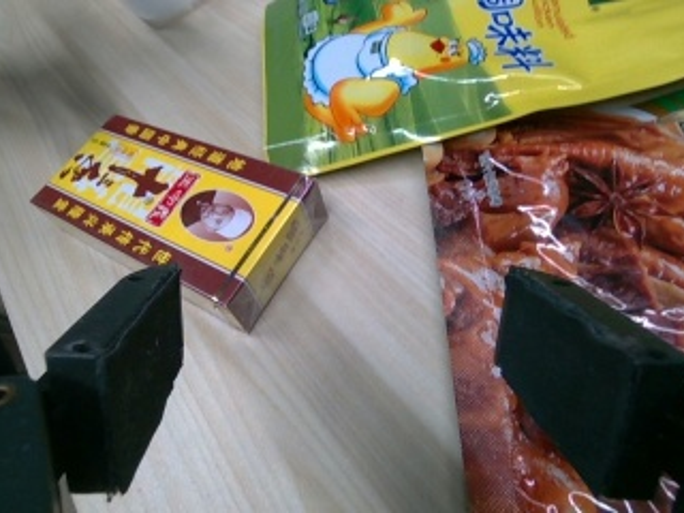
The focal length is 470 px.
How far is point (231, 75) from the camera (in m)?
0.258
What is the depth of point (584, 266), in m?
0.140
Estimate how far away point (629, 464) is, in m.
0.066
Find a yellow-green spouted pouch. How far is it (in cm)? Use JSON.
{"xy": [484, 65], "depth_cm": 18.7}
